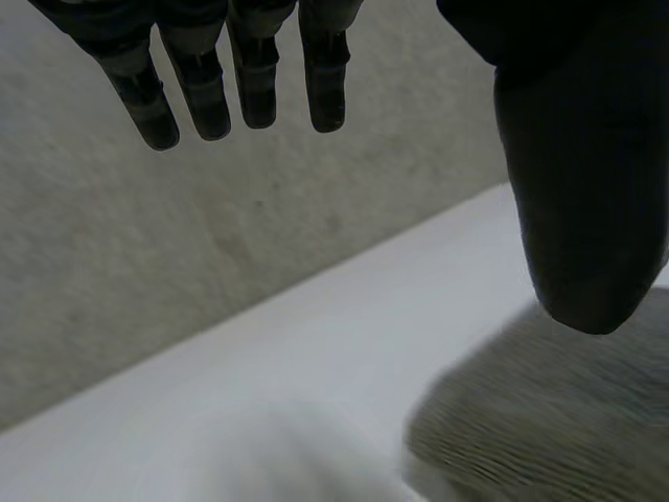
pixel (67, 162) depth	543 mm.
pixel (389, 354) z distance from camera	458 mm.
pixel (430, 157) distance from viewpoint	822 mm.
